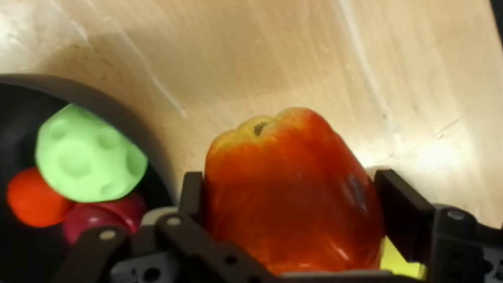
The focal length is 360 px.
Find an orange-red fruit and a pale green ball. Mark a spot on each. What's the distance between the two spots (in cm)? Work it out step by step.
Orange-red fruit: pixel (35, 197), depth ~ 24.9 cm
Pale green ball: pixel (86, 157), depth ~ 20.7 cm
Difference in the image plane ~ 5.7 cm
Depth difference = 24.9 - 20.7 = 4.2 cm
Total distance = sqrt(difference in the image plane**2 + depth difference**2) = sqrt(5.7**2 + 4.2**2) = 7.1 cm
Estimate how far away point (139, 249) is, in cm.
10.7
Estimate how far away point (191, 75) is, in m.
0.243
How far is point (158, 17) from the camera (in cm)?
23.0
